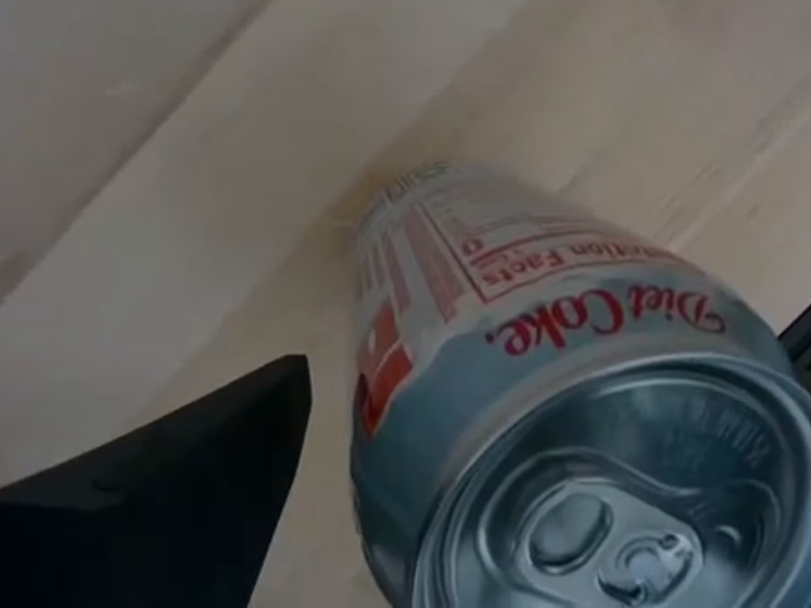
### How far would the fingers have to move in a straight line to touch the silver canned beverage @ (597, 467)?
The silver canned beverage @ (597, 467) is 43 millimetres away.

